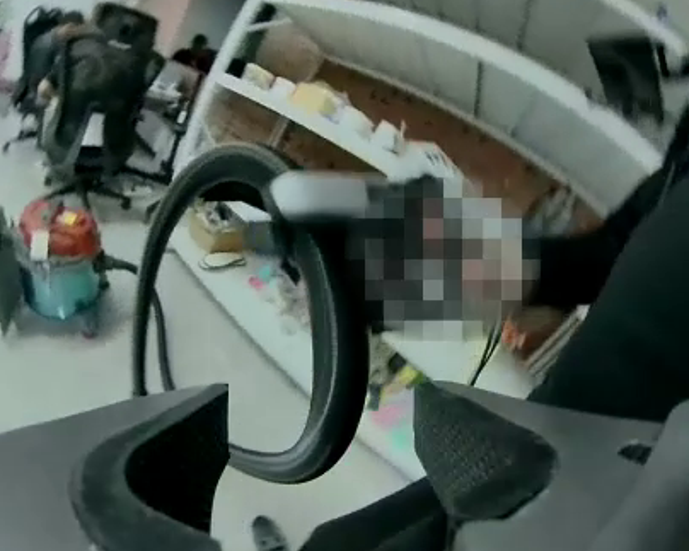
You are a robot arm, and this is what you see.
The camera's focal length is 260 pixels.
<question>Verify: the spot at (87, 270) has smaller depth from the camera than the spot at (348, 173).
[a] Yes
[b] No</question>
<answer>a</answer>
<question>which is deeper the spot at (495, 79) or the spot at (476, 120)
[a] the spot at (495, 79)
[b] the spot at (476, 120)</question>
<answer>b</answer>
<question>What's the depth to the spot at (273, 413)?
[a] 60 centimeters
[b] 99 centimeters
[c] 162 centimeters
[d] 37 centimeters</question>
<answer>b</answer>
<question>Nearer to camera: the spot at (304, 65), or the spot at (515, 55)?
[a] the spot at (515, 55)
[b] the spot at (304, 65)</question>
<answer>a</answer>
<question>If you stretched a string from the spot at (515, 55) straight to the spot at (495, 79), how long would it be?
[a] 15 centimeters
[b] 30 centimeters</question>
<answer>a</answer>
